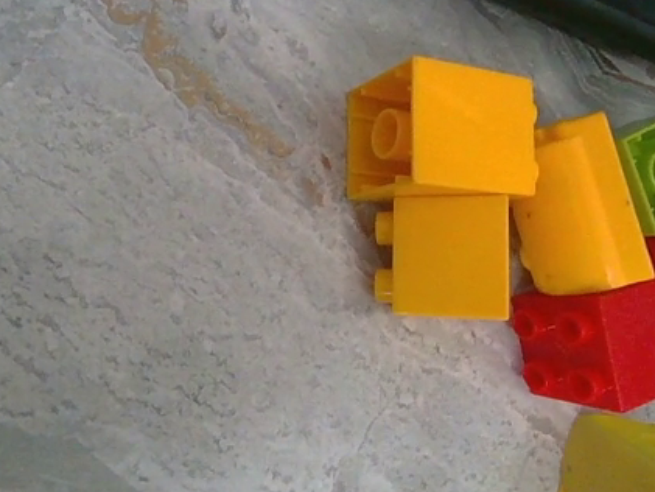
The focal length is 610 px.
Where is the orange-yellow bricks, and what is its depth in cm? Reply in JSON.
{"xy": [444, 126], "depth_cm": 14.8}
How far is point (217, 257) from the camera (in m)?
0.16
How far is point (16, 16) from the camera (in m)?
0.14
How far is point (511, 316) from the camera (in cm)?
19.1
